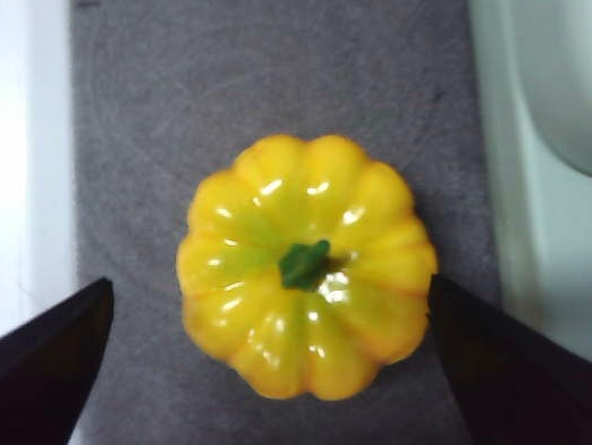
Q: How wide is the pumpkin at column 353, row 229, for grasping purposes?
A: about 0.075 m
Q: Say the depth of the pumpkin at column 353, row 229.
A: about 0.144 m
